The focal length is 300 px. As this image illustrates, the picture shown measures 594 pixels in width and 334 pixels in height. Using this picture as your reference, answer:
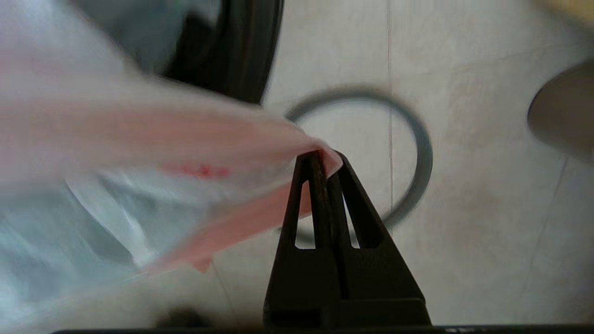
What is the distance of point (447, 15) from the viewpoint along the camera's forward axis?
0.352 meters

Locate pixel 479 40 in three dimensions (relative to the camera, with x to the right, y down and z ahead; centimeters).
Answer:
(22.9, -15.9, 37.2)

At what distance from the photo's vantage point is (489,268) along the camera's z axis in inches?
23.86

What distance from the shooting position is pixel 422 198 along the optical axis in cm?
48.6

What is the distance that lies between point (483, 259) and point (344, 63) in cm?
49.5

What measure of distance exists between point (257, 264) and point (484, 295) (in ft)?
1.695

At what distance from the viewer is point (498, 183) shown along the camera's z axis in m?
0.496

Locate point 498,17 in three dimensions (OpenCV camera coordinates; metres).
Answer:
(0.246, -0.182, 0.362)

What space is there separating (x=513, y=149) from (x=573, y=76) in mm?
121

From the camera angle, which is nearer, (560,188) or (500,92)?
(500,92)

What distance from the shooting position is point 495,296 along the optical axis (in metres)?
0.662

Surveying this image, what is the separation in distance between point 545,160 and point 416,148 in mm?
241

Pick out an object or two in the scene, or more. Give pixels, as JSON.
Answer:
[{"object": "hem", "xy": [260, 218]}, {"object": "bin wall", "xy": [241, 54]}]

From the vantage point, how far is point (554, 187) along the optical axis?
52.1 cm

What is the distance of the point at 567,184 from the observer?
1.711 feet

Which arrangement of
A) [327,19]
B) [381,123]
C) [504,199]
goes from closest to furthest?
[327,19] < [381,123] < [504,199]

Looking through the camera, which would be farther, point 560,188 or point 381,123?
point 560,188

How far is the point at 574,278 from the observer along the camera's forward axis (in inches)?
26.46
